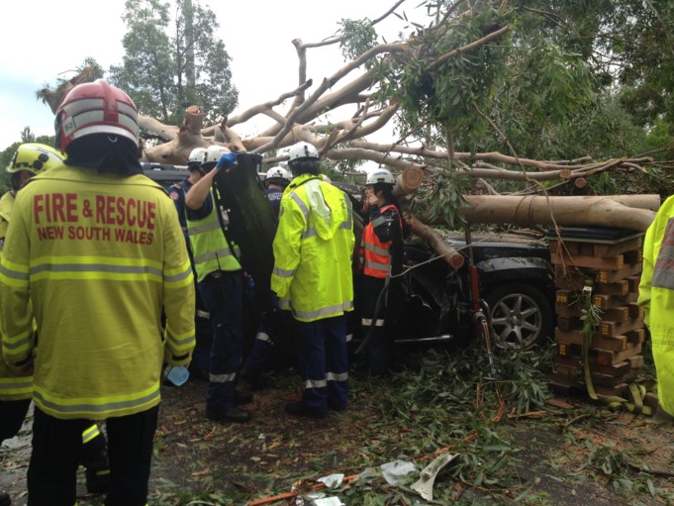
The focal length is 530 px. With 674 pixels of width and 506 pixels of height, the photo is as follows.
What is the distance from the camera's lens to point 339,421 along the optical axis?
411cm

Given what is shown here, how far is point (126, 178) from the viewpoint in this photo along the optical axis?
2.16m

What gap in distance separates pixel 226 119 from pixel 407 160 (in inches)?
88.2

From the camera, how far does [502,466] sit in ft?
10.6

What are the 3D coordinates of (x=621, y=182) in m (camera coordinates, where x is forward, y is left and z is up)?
(5.97, -3.22, 0.80)

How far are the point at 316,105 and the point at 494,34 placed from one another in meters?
3.23

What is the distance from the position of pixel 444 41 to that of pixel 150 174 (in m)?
3.07

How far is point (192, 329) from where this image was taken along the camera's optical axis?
239 cm

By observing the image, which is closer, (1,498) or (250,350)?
(1,498)

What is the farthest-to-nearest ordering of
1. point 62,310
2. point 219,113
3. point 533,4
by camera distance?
point 219,113, point 533,4, point 62,310

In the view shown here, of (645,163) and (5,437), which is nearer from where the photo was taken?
(5,437)

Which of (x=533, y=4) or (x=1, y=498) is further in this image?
(x=533, y=4)

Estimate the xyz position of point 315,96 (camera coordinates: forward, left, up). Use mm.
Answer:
(6545, 270, 1942)

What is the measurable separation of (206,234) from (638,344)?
12.2 feet

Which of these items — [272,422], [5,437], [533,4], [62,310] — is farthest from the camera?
[533,4]

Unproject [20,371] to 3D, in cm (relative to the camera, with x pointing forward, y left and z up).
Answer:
(267, 160, -60)

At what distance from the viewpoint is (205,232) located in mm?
3968

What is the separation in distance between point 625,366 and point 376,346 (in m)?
2.09

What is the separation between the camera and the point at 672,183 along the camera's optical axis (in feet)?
17.8

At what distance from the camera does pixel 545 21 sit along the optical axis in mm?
6508

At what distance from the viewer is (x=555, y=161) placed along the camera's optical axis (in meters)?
6.09

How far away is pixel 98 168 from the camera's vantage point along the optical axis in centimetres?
209

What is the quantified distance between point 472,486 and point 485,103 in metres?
3.16
